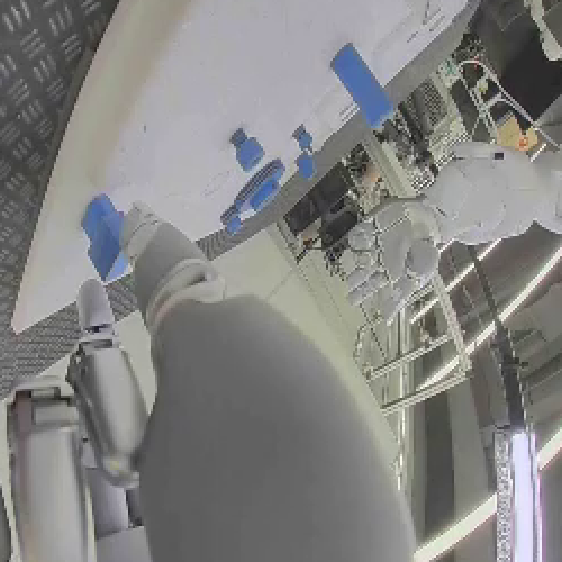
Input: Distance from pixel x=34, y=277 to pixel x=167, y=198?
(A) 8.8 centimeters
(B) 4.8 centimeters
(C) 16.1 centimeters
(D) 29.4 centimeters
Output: A
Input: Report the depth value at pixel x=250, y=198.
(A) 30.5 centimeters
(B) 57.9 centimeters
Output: A
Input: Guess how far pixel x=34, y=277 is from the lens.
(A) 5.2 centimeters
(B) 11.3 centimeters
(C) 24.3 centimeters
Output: B
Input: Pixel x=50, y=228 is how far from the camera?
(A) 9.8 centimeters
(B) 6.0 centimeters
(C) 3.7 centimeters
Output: A
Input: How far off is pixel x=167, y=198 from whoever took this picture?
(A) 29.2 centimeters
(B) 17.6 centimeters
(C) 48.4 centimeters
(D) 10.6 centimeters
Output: B
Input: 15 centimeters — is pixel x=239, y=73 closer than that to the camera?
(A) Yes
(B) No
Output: A
